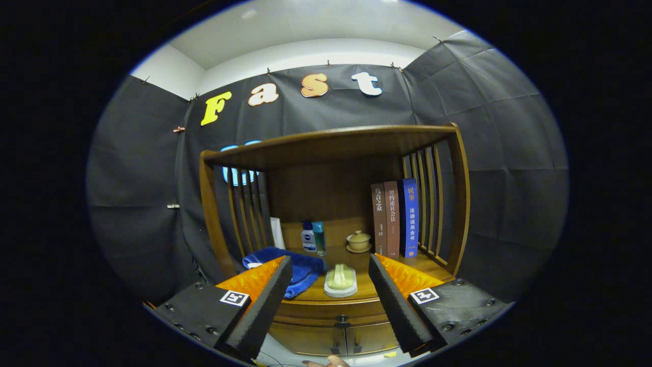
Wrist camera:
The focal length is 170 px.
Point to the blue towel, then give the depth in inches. x=300, y=270, 14 in
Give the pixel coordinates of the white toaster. Not in this picture.
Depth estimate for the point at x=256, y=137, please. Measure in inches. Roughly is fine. 39
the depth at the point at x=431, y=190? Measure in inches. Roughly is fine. 16
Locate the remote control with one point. Remote control not visible.
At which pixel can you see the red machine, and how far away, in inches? Not in the image.
